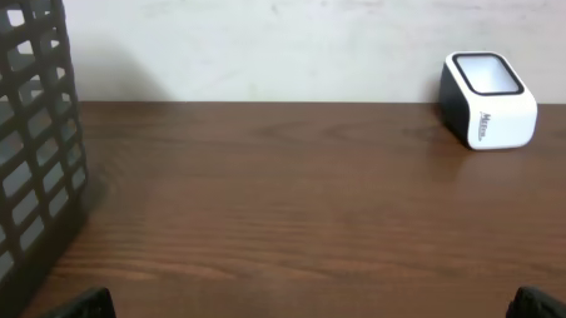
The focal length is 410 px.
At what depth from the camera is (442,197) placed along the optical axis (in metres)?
0.40

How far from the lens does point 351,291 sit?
0.998 ft

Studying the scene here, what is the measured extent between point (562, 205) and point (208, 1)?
49.0 centimetres

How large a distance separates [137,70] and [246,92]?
16.1 centimetres

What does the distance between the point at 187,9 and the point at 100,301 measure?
53.3 cm

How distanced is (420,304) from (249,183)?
21.3cm

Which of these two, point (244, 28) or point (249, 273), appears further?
point (244, 28)

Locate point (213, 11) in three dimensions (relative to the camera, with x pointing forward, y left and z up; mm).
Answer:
(564, 94, 200)

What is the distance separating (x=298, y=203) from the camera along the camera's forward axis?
1.318 feet

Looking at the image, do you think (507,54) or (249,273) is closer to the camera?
(249,273)

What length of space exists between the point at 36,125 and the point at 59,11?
3.33 inches

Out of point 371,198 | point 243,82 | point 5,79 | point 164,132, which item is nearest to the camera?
point 5,79

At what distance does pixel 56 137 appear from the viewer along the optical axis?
0.32 m

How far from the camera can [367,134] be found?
0.52 meters

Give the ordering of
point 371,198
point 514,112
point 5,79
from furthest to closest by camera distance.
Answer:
point 514,112 > point 371,198 > point 5,79

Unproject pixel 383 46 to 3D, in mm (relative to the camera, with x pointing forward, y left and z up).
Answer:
(575, -144, 160)

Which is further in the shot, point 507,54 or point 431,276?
point 507,54

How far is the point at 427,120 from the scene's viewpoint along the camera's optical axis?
1.834 feet

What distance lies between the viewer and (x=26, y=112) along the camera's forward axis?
278 mm

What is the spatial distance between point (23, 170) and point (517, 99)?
495 mm

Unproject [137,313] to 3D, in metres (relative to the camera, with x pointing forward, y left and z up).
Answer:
(0.294, 0.104, -0.111)

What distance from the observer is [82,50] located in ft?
1.97

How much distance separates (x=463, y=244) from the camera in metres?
0.34
